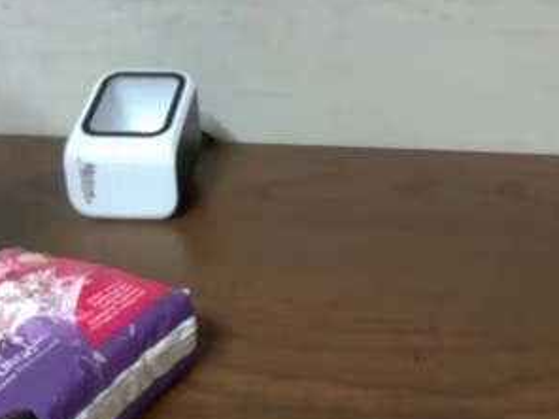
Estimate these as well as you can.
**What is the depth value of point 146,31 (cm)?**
Somewhere near 59.3 centimeters.

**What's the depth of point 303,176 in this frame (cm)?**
Approximately 55.5 centimeters.

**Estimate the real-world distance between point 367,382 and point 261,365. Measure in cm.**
Approximately 6.1 centimeters.

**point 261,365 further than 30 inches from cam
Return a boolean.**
False

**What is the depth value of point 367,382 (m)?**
It's 0.326 meters away.

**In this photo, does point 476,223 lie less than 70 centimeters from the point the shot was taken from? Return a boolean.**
True

